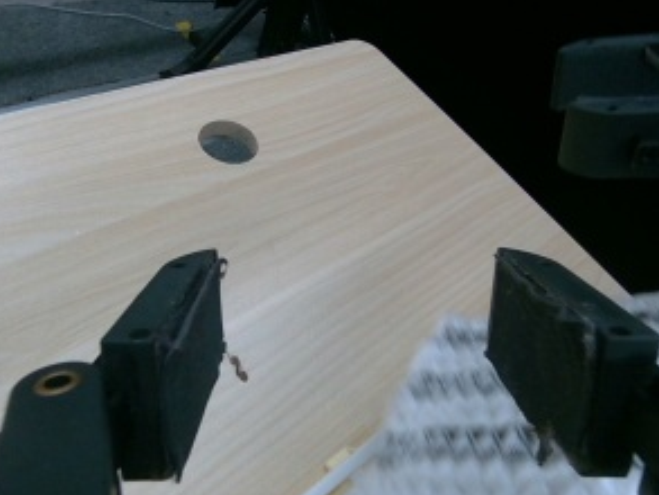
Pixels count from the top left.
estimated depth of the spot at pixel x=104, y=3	1.417 m
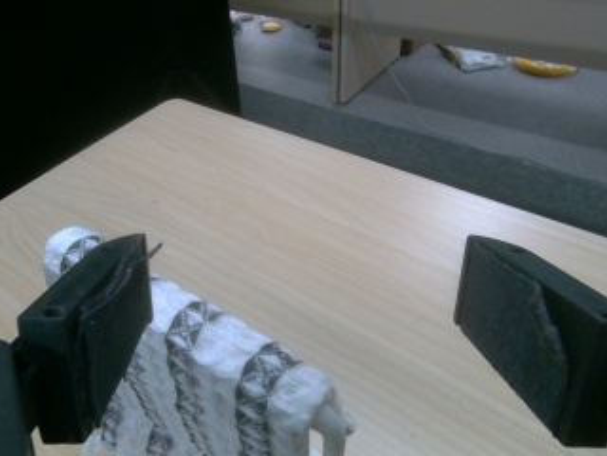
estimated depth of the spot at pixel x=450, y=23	1.401 m
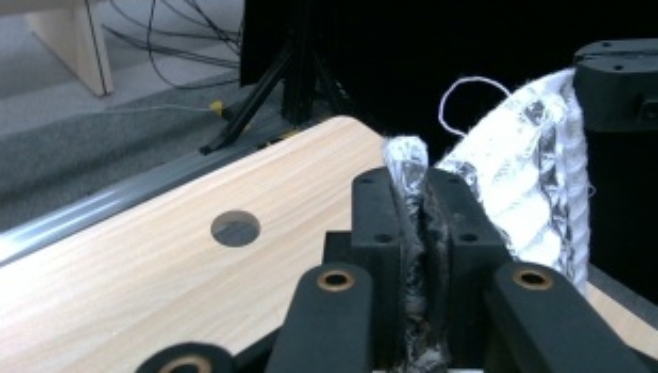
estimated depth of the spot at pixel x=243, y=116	1.482 m
